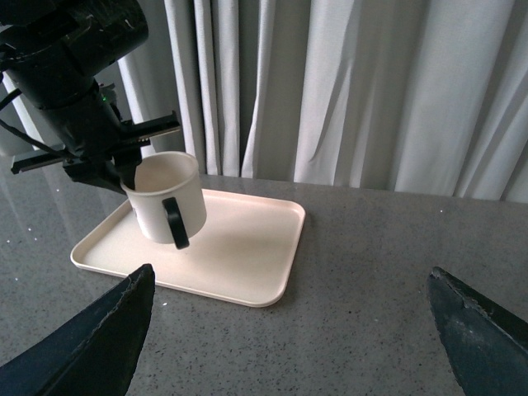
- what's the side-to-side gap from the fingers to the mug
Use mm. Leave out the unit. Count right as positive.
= -115
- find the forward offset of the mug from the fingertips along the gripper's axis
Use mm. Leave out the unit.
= 234
